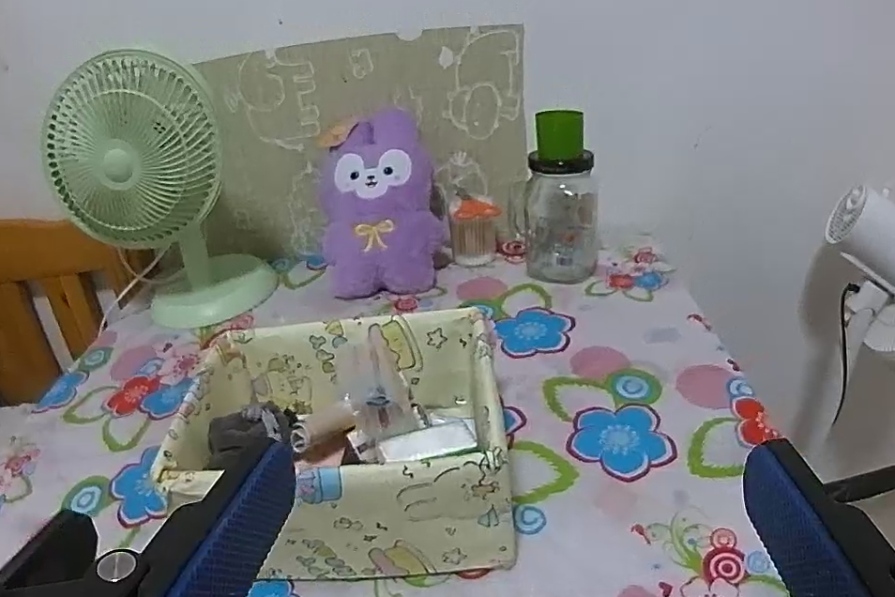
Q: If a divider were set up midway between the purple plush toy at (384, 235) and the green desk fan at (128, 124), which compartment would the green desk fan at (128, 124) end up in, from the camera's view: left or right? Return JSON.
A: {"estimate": "left"}
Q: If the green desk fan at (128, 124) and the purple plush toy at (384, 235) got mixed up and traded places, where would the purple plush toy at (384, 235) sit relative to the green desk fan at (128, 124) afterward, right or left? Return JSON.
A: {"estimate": "left"}
